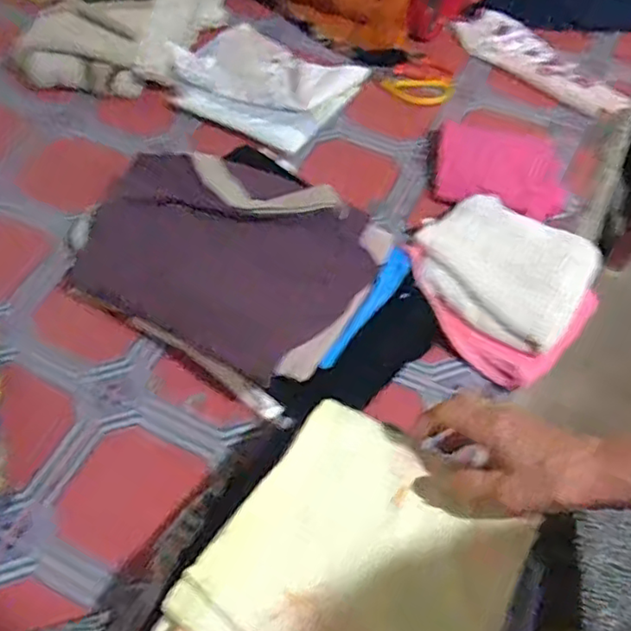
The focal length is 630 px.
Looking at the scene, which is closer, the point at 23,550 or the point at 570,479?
the point at 570,479

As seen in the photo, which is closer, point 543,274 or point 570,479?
point 570,479

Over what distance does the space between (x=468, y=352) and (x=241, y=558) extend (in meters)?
0.353

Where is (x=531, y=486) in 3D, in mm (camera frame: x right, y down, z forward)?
(141, 111, 406)

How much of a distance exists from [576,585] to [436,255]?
1.843 feet

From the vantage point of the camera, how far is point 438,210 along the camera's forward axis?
0.826 meters

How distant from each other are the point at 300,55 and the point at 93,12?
321 mm

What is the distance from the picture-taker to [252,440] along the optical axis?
646mm

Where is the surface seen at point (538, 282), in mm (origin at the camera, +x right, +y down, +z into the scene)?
(247, -37, 690)

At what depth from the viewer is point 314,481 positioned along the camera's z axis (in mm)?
486

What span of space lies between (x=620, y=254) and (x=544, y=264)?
3.527ft

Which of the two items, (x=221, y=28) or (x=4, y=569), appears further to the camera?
(x=221, y=28)

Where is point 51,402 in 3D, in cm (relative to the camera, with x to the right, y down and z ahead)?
(-31.6, 10.4, 75.1)

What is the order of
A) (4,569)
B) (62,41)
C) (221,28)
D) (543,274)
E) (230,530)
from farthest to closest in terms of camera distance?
(221,28), (62,41), (543,274), (4,569), (230,530)

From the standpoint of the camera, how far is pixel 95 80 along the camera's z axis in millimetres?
941

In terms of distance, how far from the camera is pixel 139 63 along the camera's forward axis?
3.060ft

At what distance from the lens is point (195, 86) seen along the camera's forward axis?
3.103 ft

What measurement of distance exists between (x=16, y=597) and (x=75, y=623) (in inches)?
2.43

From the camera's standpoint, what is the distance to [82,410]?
670 millimetres

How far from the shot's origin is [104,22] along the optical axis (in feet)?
3.110

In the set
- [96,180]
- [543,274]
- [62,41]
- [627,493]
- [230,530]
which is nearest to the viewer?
[627,493]

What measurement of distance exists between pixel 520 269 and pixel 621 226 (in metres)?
1.094

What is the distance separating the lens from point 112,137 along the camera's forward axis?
909 mm
